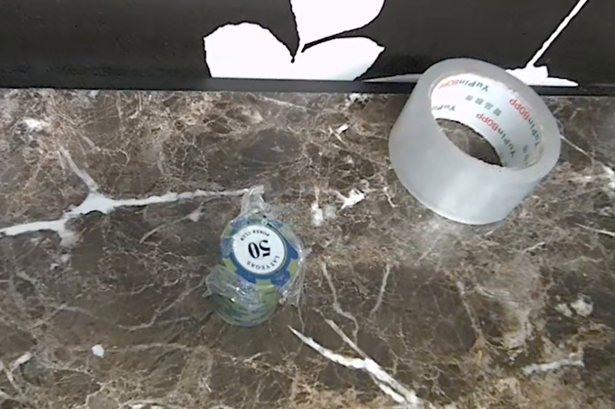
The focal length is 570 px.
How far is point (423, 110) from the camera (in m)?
0.363
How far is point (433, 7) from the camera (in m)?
0.417
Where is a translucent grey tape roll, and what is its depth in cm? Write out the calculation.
Position in the image: (467, 91)
Edge pixels: (416, 196), (523, 83)
Size in pixels = √((523 - 416)² + (196 - 83)²) = 156 px
Actual size ≈ 10.7 cm
Depth = focal length · actual size / size in pixels = 570 · 10.7 / 156 = 39.1 cm
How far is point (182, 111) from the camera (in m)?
0.384
